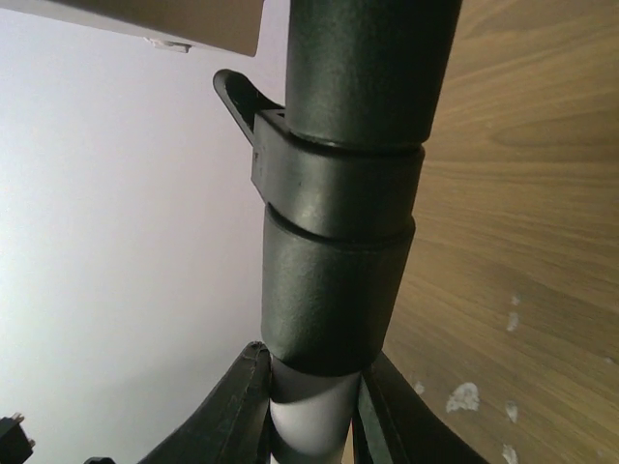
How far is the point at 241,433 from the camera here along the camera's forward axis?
0.198 ft

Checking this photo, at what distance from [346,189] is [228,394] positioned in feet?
0.14

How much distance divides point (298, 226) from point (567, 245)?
0.14 meters

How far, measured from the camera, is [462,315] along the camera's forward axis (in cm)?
20.8

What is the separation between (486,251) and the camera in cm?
20.0

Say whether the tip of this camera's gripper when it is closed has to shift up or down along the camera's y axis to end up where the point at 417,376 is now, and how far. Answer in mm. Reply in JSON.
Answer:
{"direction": "down", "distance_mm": 57}

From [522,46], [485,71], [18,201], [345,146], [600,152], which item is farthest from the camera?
[18,201]

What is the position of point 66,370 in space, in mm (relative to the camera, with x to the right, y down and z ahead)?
(-381, 214, 582)

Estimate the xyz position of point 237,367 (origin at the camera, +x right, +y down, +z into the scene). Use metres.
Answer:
(-0.015, 0.027, 0.077)

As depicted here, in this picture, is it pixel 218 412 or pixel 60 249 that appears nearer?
pixel 218 412

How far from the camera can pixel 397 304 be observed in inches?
10.80

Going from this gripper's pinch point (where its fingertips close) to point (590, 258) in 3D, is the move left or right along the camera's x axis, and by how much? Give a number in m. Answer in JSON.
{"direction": "right", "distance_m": 0.108}

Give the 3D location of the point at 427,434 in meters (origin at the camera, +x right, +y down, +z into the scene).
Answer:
(0.017, 0.029, 0.055)

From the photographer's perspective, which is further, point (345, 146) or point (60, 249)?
point (60, 249)

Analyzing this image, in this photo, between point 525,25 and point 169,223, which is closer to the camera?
point 525,25

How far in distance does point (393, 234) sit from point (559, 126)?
0.15 m

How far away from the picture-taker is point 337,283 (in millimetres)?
62

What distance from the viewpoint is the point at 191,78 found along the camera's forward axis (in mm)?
573

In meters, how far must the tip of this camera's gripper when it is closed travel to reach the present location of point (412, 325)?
0.17

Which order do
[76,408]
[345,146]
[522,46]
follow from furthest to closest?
[76,408]
[522,46]
[345,146]

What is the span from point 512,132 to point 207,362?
589 millimetres

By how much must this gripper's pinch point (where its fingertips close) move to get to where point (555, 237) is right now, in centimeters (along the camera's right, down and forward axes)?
(10.5, -3.1, 6.6)

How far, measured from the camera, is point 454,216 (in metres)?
0.23

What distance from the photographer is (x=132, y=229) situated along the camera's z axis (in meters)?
0.58

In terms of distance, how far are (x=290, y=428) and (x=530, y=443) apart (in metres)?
0.13

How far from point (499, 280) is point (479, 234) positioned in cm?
3.0

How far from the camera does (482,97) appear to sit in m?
0.22
